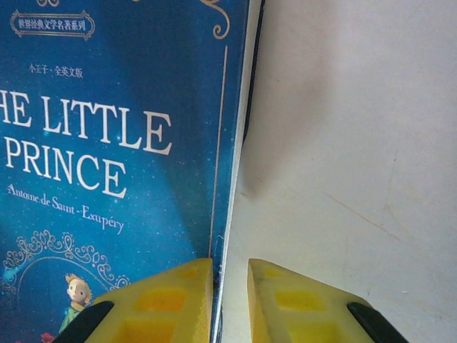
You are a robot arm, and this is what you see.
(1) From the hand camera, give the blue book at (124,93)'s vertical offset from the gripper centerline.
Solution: To bring the jaws onto the blue book at (124,93) vertically in the wrist view, the gripper should travel 0.054m up.
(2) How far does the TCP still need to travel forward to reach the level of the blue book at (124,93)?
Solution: The axial distance from the jaws to the blue book at (124,93) is 0.023m.
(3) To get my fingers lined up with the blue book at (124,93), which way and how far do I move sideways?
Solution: The left-right offset of the blue book at (124,93) with respect to the end effector is 0.035m to the left.
